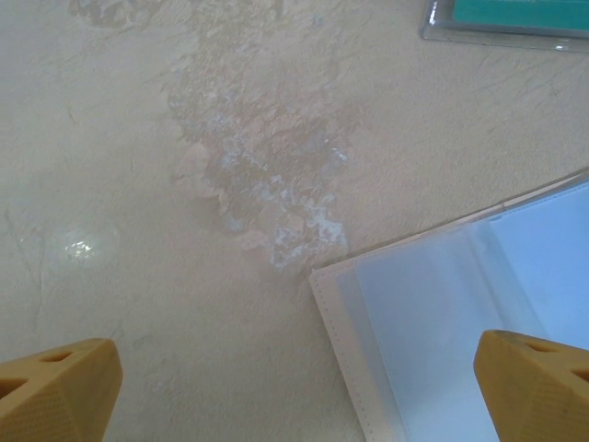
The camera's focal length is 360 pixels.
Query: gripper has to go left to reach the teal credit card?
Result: No.
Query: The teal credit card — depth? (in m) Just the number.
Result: 0.198
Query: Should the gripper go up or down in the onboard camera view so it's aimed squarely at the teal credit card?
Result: up
